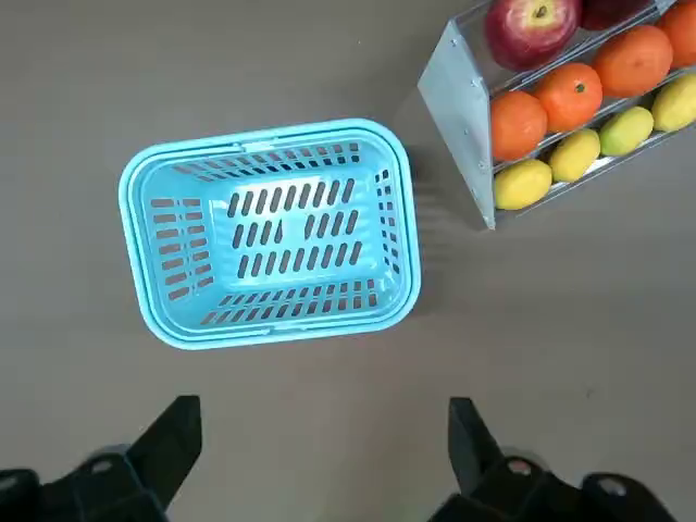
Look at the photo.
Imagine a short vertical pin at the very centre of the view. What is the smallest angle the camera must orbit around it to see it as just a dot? Approximately 7°.
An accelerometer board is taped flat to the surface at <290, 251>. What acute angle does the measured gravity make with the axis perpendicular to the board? Approximately 0°.
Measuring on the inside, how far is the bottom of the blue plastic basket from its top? Approximately 18.1cm.
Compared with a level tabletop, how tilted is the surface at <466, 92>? Approximately 90°.
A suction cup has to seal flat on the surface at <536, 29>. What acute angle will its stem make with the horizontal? Approximately 71°.
